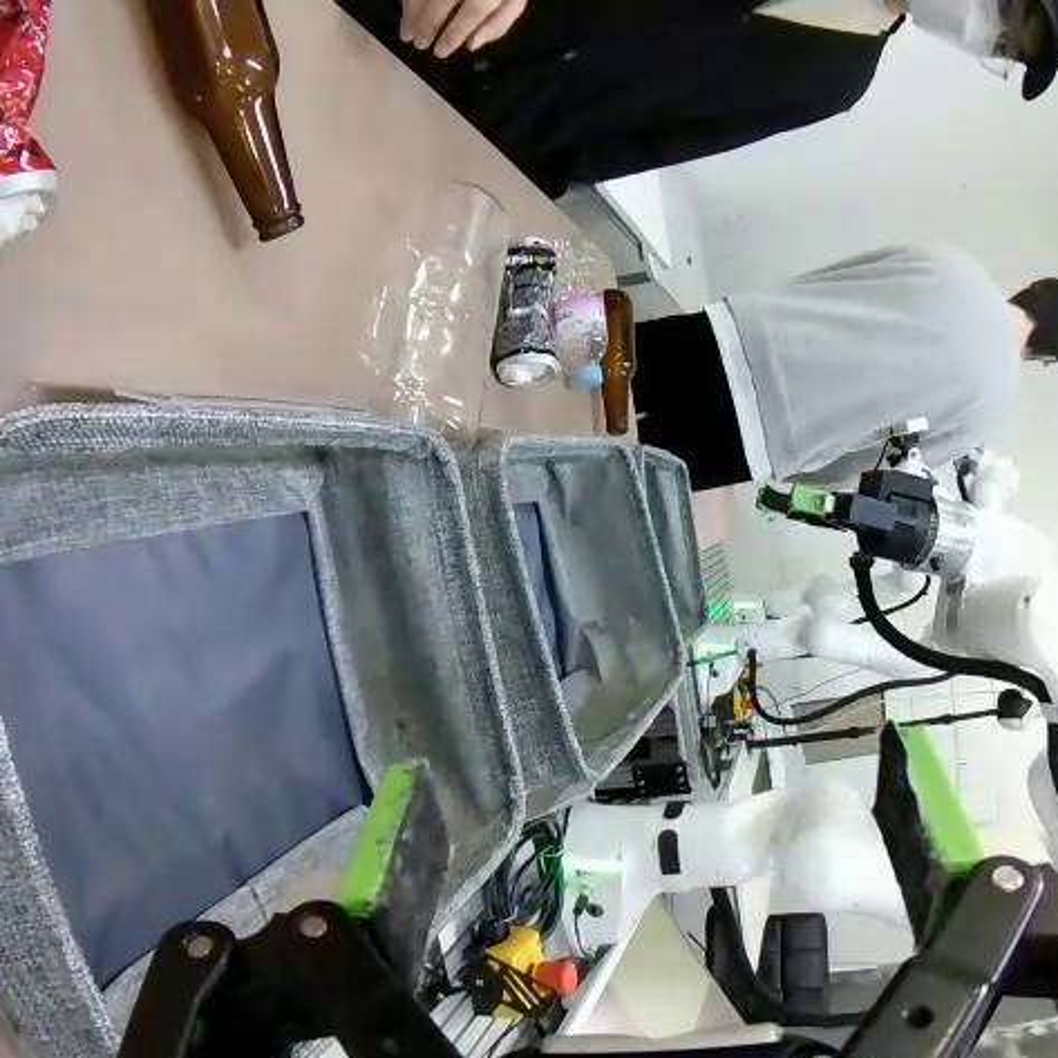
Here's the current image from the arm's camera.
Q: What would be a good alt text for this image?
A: A robot gripper's sideways view of grey fabric bins and a table scattered with bottles and other items.
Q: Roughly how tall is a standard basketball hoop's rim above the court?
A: A standard basketball rim is 10 feet, or about 3.05 metres, above the court.
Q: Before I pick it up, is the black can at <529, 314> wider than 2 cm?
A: yes
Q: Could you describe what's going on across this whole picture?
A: The view is turned on its side and shows a tan table with bottles, a can and a shiny red package beside a row of grey fabric bins. Green-tipped gripper jaws reach in from the edge, and white robot arms stand beyond the bins. Two people, one in black and one in a light grey top, are near the table.
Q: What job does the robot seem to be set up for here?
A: It looks set up to pick bottles, cans and packaging off the table and sort them into the fabric bins.
